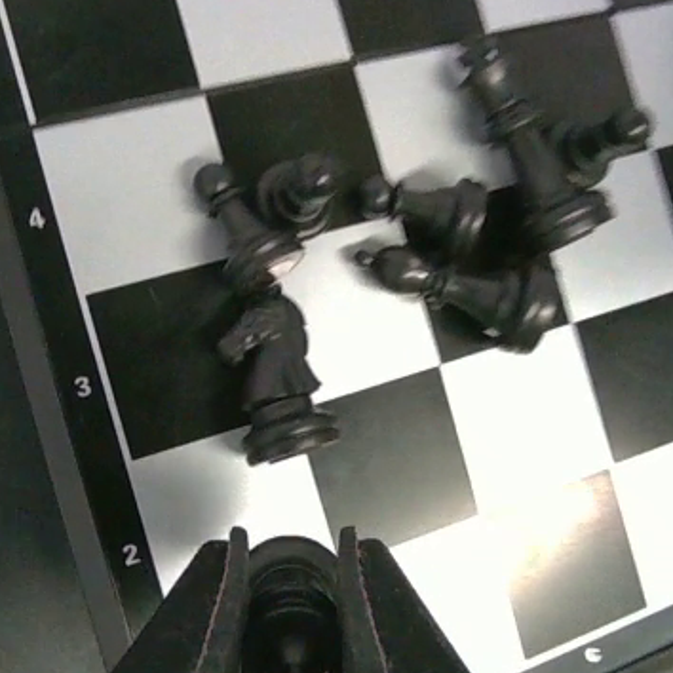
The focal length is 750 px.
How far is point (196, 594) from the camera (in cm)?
7.2
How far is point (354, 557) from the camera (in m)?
0.077
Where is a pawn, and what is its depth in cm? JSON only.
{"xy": [510, 303], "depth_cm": 13.8}
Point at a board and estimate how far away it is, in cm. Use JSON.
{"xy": [586, 499], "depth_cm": 15.6}
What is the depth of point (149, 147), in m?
0.141
